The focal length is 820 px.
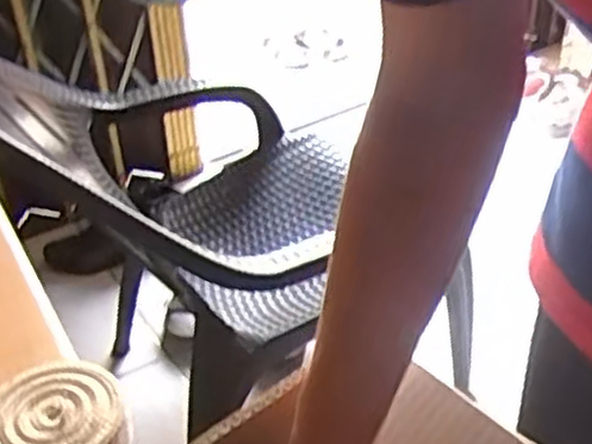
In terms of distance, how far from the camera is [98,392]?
43.5 cm

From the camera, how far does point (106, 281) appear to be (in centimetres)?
166.0

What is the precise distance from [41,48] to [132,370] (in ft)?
2.385

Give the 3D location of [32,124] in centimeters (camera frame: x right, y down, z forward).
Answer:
(-38.9, -14.4, 119.3)

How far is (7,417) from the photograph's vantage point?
42.2cm

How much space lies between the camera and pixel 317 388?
436mm

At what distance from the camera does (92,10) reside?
173.9 cm

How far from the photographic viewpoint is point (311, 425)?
0.433 metres

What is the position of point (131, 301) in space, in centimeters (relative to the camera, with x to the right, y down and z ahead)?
(-30.7, 14.9, 149.6)

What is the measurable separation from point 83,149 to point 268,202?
0.343 metres

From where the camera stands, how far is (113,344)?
1.589 meters

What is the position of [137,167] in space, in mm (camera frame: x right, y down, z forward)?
(-398, -136, 2035)

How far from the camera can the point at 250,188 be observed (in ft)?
4.718

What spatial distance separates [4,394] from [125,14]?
58.02 inches

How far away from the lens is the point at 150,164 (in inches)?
81.11
